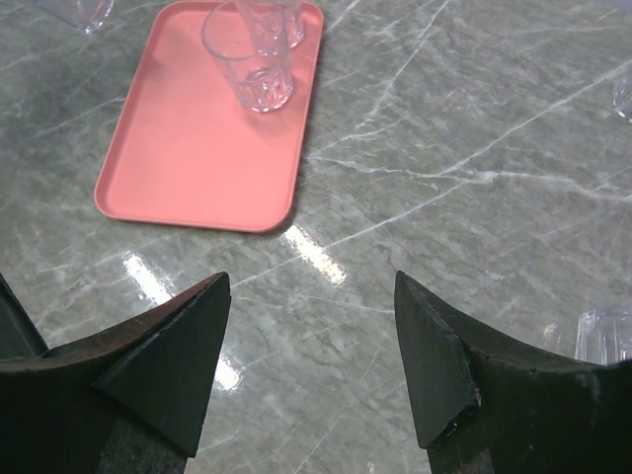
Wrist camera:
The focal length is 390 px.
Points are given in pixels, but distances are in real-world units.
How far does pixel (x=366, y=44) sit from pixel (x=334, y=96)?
0.083 m
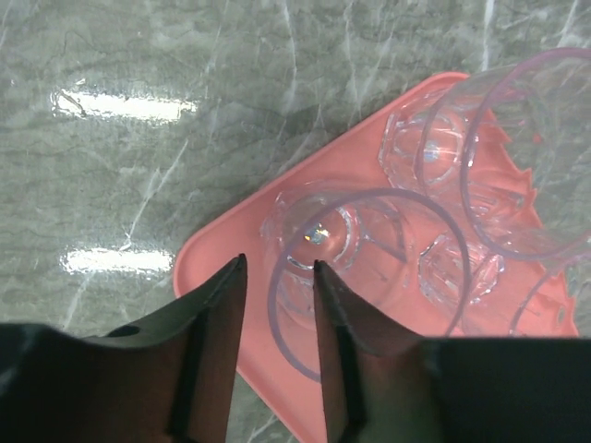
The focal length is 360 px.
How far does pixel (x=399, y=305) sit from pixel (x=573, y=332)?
0.160 m
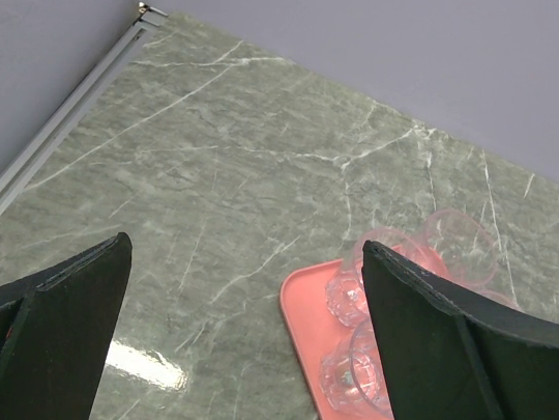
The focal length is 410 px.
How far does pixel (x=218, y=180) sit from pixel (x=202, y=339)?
0.184 m
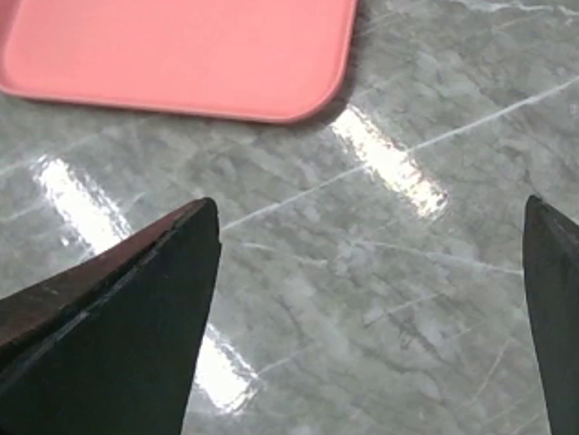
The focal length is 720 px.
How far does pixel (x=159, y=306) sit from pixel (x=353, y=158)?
0.272 m
